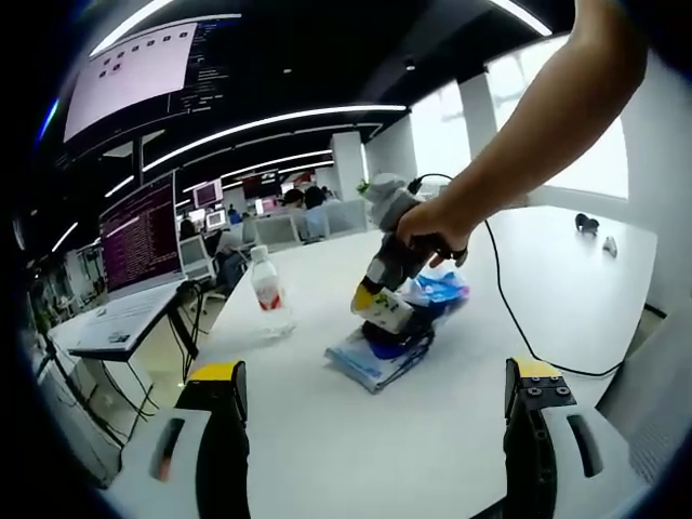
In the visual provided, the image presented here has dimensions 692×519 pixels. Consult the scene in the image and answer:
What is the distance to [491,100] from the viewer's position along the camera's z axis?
6.868 ft

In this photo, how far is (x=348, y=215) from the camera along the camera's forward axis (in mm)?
2224

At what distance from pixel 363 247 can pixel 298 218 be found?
1.417m

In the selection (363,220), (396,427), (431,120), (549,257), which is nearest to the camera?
(396,427)

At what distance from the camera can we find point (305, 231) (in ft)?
7.291

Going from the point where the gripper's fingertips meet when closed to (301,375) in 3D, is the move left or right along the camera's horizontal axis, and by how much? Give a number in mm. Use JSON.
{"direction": "left", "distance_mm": 100}

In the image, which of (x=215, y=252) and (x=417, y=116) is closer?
(x=215, y=252)

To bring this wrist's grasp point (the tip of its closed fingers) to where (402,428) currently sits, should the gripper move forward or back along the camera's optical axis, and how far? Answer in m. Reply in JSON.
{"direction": "forward", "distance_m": 0.086}

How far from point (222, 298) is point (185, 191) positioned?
4176 millimetres

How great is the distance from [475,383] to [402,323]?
0.141 meters

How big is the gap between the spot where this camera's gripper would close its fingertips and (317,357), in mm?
259

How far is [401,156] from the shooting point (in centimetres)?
499.9

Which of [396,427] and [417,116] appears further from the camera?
[417,116]

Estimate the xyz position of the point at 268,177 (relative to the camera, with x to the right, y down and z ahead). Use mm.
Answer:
(-1495, -1344, 3034)

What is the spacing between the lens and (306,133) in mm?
4961

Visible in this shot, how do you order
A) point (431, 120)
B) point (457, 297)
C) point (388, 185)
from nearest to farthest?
point (388, 185), point (457, 297), point (431, 120)

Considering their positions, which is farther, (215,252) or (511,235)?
(215,252)

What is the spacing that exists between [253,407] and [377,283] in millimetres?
255

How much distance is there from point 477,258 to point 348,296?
1.337ft

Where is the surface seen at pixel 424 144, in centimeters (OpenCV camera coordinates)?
(113.4, -247.5, 405.5)

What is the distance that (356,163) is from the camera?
18.490 ft

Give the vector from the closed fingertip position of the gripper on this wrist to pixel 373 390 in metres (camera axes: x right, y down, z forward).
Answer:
(0.010, 0.110, 0.143)

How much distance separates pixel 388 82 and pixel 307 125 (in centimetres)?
232.3

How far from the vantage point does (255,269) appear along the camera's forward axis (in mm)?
378

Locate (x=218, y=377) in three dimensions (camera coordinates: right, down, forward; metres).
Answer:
(-0.067, 0.050, 0.078)

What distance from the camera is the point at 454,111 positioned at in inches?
115.45

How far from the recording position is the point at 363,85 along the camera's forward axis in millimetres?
3077
